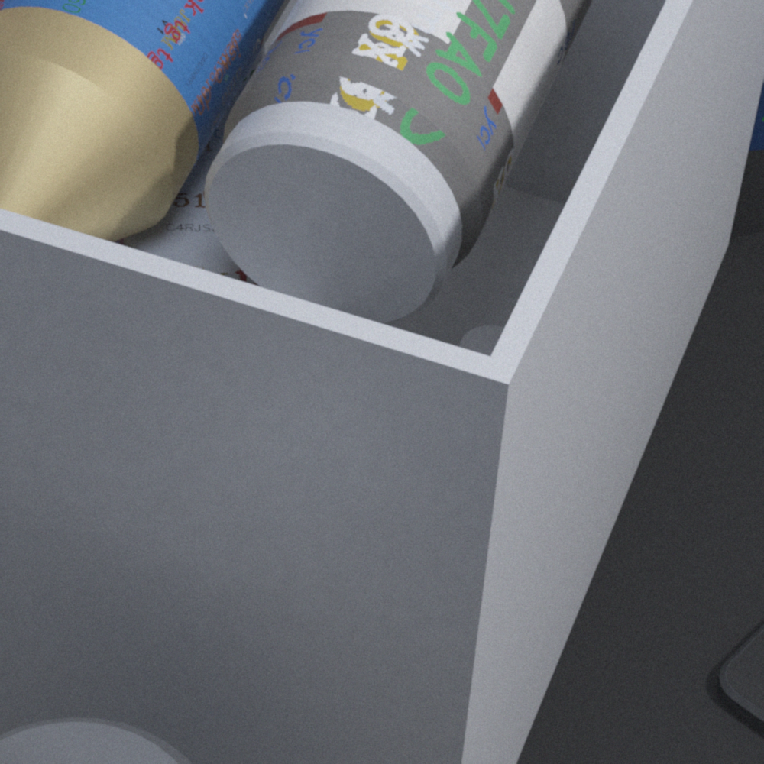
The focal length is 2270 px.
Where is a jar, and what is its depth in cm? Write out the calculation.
Pixel: (380, 144)
Endpoints: (260, 63), (505, 181)
Apparent span = √((505 − 260)² + (181 − 63)²) = 272 px
Actual span ≈ 6.7 cm
Depth = focal length × actual span ÷ apparent span = 2270 × 6.7 ÷ 272 = 55.9 cm
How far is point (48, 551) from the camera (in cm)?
53.9
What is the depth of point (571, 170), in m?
0.794
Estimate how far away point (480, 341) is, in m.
0.738
